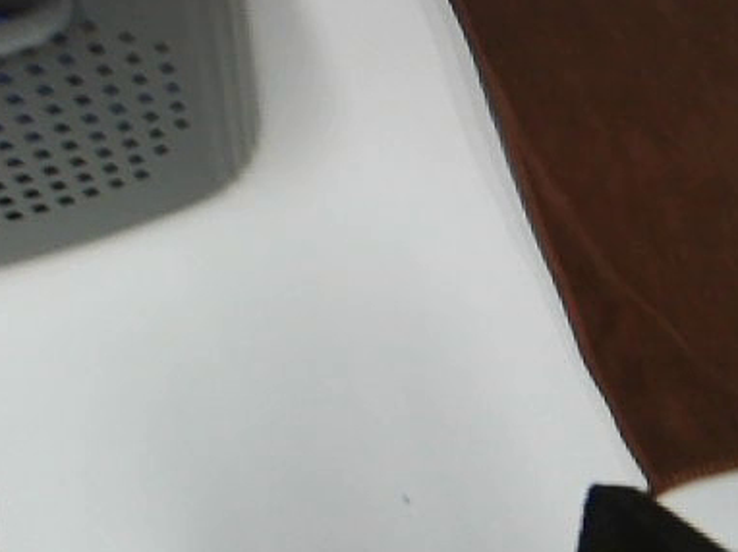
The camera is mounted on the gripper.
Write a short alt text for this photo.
A cloth and part of a basket with holes in it lie on a pale surface, seen from above.
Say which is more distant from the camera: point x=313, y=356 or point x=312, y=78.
Point x=312, y=78, by depth.
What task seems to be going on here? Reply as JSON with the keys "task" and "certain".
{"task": "handling a cloth near a basket, perhaps to fold it or put it away", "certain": false}
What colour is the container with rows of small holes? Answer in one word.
Grey
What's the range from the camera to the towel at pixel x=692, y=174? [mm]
417 millimeters or so.
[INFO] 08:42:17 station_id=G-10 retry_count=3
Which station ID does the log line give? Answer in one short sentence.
The station ID in the log line is G-10.
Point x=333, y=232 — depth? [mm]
About 402 millimeters.
